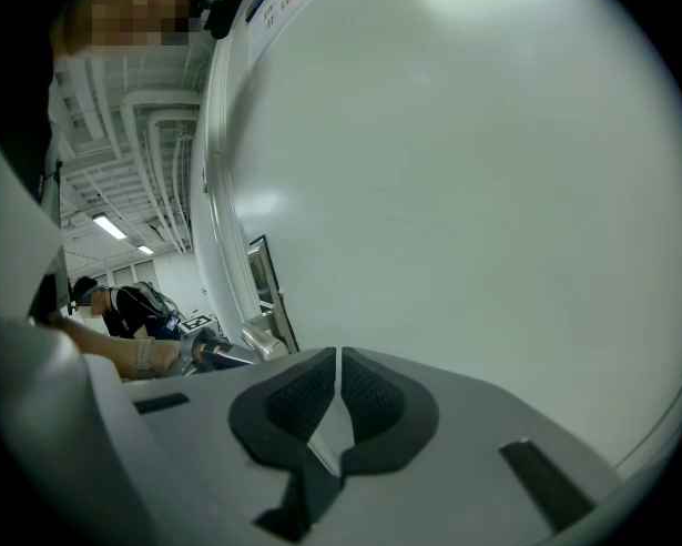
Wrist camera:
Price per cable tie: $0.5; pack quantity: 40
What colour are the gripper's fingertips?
Black
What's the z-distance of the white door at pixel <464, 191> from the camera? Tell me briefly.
70 mm.
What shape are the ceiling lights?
Long rectangles
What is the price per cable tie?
Each cable tie costs $0.5.
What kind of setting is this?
An indoor room with exposed ceiling pipes
